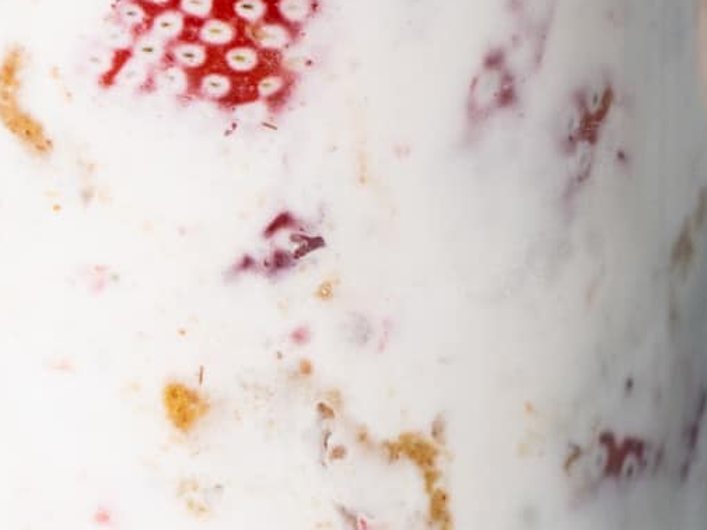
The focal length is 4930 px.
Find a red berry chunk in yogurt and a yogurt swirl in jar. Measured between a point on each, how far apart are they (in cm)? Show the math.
Red berry chunk in yogurt: at (217, 32), depth ≈ 39.7 cm
Yogurt swirl in jar: at (227, 178), depth ≈ 39.8 cm
Difference across the image ≈ 1.2 cm
Depth difference = 39.8 - 39.7 = 0.1 cm
Straight-line distance = √(difference across the image² + depth difference²) = √(1.2² + 0.1²) = 1.2 cm
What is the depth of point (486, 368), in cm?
40.7
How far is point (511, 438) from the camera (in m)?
0.409
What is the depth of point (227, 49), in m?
0.397
